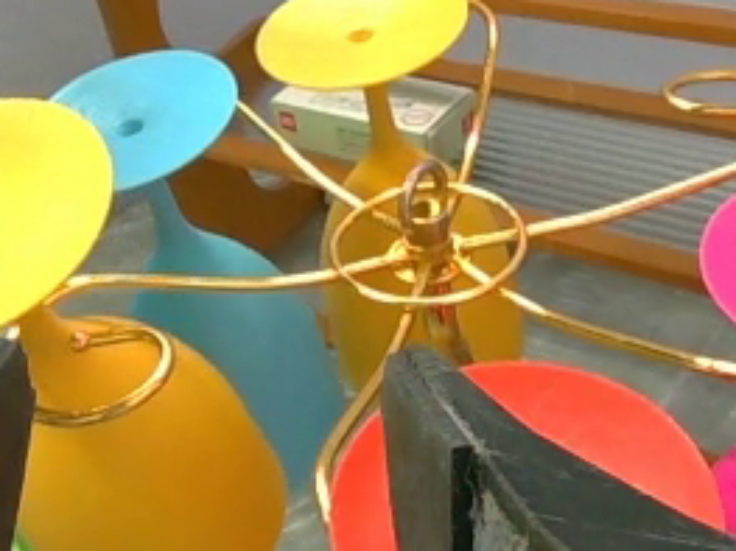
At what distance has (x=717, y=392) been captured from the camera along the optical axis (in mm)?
686

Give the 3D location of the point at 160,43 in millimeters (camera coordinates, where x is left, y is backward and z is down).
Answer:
(133, -692, -149)

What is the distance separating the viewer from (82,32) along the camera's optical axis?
0.868 meters

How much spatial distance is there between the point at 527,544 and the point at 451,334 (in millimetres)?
265

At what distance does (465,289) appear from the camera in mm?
323

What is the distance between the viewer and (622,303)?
2.481 feet

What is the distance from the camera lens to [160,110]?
14.16 inches

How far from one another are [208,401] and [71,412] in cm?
3.6

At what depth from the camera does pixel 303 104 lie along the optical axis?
25.59 inches

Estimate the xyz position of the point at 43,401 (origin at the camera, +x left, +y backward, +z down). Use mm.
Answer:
(80, -265, 31)

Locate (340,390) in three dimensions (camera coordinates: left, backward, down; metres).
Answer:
(0.012, -0.445, 0.046)

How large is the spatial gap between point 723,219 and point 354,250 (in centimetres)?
10.9

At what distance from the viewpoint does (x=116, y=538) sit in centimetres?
27.6

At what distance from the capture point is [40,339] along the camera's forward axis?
0.266 metres

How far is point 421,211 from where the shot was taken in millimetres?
322
